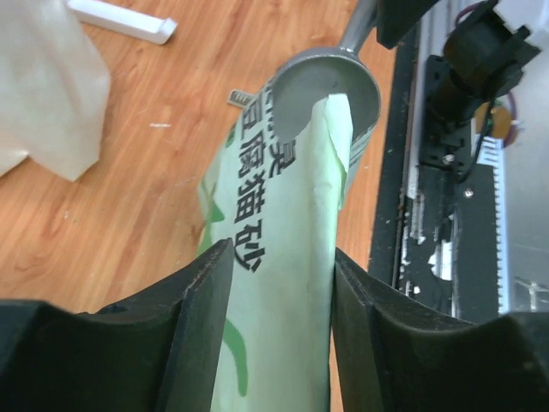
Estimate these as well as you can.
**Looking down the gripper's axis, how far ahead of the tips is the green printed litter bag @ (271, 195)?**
40 millimetres.

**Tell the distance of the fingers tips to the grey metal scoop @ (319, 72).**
125 millimetres.

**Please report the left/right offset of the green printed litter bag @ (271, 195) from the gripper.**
Left by 5 millimetres.

